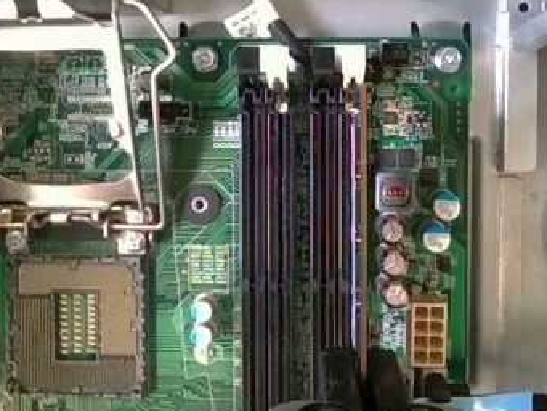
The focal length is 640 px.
What's the distance to the processor socket at (77, 325) from the camera position?
(A) 20.0 cm
(B) 38.3 cm
Answer:
(A) 20.0 cm
What's the distance to the spot at pixel (470, 159) from the camera position?
(A) 27.2 cm
(B) 39.2 cm
(C) 18.9 cm
Answer:
(C) 18.9 cm
What's the distance to the spot at pixel (132, 21) from the camera position?
(A) 19.7 cm
(B) 31.0 cm
Answer:
(A) 19.7 cm
What's the distance to the spot at pixel (279, 251) from the camera position?
(A) 18.8 cm
(B) 4.2 cm
(C) 8.9 cm
Answer:
(A) 18.8 cm
What's the distance to the spot at pixel (414, 13) from the camera position?
(A) 10.5 cm
(B) 19.4 cm
Answer:
(B) 19.4 cm
What's the distance to the spot at pixel (79, 159) from the camera position?
(A) 69.7 cm
(B) 37.0 cm
(C) 10.4 cm
(D) 19.6 cm
Answer:
(D) 19.6 cm
How far does the spot at pixel (470, 159) sit from the processor socket at (77, 325)?
(A) 19.9 cm
(B) 5.5 cm
(C) 8.5 cm
(D) 13.0 cm
Answer:
(D) 13.0 cm
Estimate depth: the spot at pixel (15, 371).
(A) 5.2 cm
(B) 20.2 cm
(C) 10.3 cm
Answer:
(B) 20.2 cm
